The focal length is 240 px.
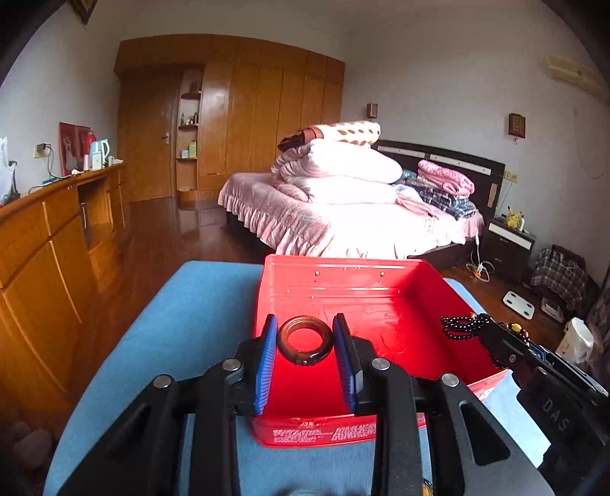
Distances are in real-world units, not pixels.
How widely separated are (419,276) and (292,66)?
376.6 cm

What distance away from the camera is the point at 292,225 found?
1065 mm

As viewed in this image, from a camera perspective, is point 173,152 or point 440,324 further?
point 173,152

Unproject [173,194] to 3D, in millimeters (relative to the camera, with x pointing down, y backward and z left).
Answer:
(-1013, -3131, 2036)

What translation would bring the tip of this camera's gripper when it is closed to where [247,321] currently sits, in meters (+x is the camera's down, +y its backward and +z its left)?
(0.043, -0.156, 0.073)

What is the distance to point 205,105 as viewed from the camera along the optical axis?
2406 mm

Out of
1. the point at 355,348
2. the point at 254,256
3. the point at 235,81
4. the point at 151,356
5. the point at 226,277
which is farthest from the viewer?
the point at 235,81

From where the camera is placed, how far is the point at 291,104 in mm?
2956

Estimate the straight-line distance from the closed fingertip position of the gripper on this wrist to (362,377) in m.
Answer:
0.06

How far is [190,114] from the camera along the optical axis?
2546 mm

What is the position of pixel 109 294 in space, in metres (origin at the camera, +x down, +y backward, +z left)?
(0.202, -1.015, 1.155)

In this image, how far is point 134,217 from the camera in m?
2.27

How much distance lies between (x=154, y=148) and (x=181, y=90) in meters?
0.97

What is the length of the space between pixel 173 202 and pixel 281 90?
2284mm

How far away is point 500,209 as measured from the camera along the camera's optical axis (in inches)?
66.01

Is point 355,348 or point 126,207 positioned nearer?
point 355,348

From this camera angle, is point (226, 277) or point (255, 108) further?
point (255, 108)

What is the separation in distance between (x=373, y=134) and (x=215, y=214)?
2024 millimetres

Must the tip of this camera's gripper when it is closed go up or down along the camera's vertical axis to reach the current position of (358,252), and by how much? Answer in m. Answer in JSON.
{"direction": "up", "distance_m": 0.068}

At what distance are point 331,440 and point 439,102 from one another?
309.8cm

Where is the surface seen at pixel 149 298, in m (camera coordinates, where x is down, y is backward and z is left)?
(0.212, -1.069, 0.854)

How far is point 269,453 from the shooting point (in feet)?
0.46

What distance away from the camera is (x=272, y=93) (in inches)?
108.04

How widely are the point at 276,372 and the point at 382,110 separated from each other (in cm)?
349.4

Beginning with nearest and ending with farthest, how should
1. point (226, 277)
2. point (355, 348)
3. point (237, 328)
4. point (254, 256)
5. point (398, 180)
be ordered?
1. point (355, 348)
2. point (237, 328)
3. point (226, 277)
4. point (254, 256)
5. point (398, 180)

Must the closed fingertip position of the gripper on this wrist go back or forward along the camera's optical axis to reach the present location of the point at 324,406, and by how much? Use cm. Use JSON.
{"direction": "forward", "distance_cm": 5.7}

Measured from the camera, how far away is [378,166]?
45.78 inches
